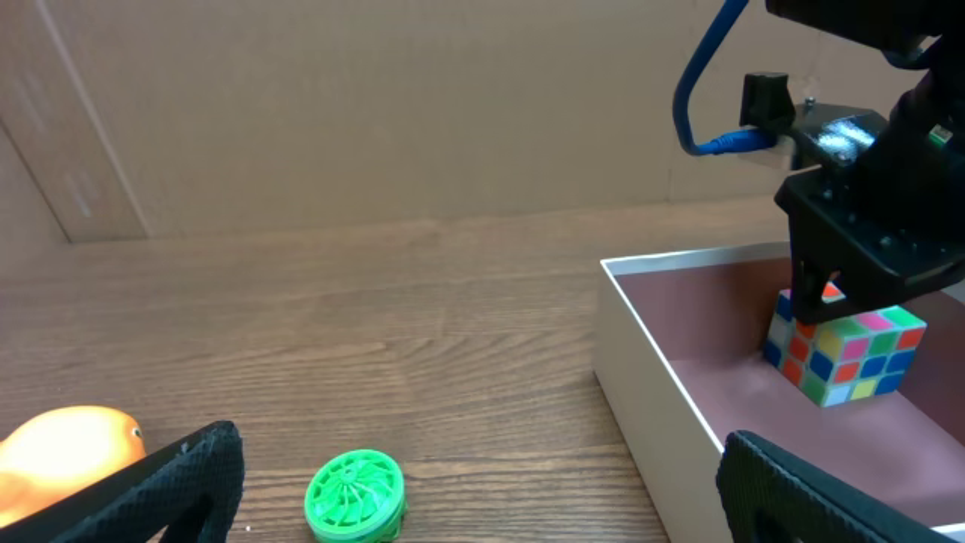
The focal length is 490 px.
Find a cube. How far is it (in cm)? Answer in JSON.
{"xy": [842, 356], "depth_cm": 29.1}
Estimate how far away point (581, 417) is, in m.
0.317
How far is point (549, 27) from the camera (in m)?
0.503
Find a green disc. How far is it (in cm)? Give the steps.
Pixel: (356, 489)
Edge pixels: (306, 496), (403, 496)
Span in pixels = 403 − 306 = 97 px
True span ≈ 5.0 cm
Distance = focal length × true span ÷ span in pixels = 490 × 5.0 ÷ 97 = 25.3 cm
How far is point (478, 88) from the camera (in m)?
0.530
